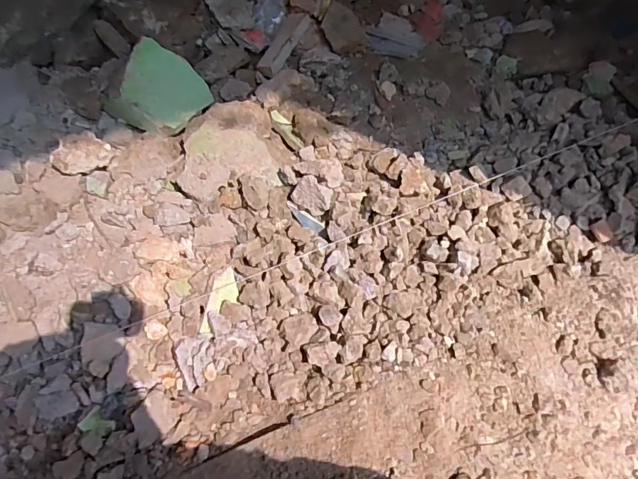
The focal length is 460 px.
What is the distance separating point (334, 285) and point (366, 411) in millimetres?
161

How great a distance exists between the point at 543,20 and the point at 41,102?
879 millimetres

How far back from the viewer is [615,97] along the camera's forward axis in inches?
31.93

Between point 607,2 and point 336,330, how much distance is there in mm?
877

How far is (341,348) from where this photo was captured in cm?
58.1

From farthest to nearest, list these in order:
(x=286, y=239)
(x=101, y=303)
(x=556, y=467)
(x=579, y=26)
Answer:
(x=579, y=26) > (x=286, y=239) > (x=101, y=303) > (x=556, y=467)

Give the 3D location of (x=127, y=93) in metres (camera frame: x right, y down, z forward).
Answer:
(-0.292, -0.223, 0.700)

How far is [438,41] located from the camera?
0.823 metres

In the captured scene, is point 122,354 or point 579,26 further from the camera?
point 579,26

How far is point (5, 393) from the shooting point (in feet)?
1.744

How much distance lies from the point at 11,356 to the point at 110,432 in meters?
0.144

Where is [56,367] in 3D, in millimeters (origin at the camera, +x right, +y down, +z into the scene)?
(-312, 151, 544)

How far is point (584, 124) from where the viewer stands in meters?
0.760

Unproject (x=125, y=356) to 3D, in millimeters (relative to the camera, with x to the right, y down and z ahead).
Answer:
(-237, 143, 562)

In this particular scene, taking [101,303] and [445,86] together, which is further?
[445,86]

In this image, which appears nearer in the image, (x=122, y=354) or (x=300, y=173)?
(x=122, y=354)

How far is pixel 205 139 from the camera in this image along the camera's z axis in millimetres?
704

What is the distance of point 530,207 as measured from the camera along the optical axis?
27.04 inches

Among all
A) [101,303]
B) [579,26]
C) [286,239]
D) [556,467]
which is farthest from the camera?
[579,26]

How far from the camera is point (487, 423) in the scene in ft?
1.813

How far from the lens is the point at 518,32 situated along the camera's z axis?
0.843 metres

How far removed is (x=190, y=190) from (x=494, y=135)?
49.5 centimetres

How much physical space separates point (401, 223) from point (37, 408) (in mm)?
507
